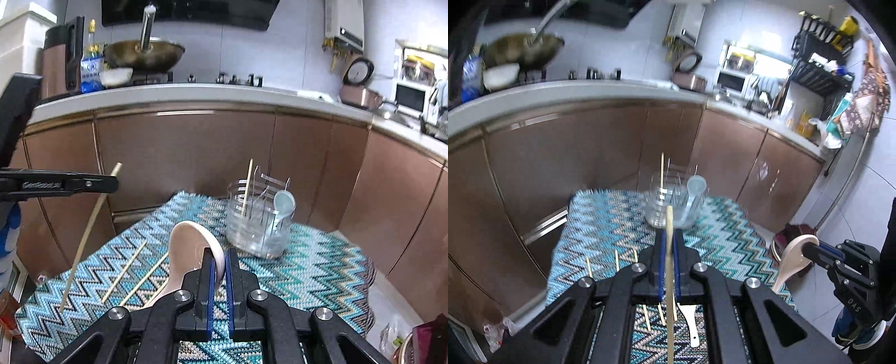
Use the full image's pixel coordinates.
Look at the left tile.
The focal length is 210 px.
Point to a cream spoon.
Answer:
[193,250]

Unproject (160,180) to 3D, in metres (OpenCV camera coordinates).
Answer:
(-0.198, -0.007, 0.634)

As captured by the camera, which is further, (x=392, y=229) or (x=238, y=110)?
(x=392, y=229)

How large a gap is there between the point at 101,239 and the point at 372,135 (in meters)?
1.288

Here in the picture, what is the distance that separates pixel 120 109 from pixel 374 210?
1.172 meters

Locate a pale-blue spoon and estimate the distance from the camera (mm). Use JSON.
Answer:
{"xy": [282, 208], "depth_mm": 409}

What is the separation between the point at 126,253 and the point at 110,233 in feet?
0.938

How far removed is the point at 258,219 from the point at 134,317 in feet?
1.204

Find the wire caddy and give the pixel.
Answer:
[259,222]

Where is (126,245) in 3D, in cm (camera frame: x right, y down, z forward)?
(-22.9, 14.6, 44.2)

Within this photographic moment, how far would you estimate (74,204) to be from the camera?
0.554 metres

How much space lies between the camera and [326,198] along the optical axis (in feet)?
3.151

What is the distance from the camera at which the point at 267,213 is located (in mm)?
419

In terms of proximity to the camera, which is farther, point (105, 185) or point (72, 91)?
point (72, 91)

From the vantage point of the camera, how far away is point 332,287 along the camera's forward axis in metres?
0.355

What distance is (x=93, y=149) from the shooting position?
1.684ft

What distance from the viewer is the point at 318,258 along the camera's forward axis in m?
0.432

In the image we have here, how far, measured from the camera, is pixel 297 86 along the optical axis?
1252mm

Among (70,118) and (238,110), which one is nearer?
(70,118)

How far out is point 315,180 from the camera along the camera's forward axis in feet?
2.876
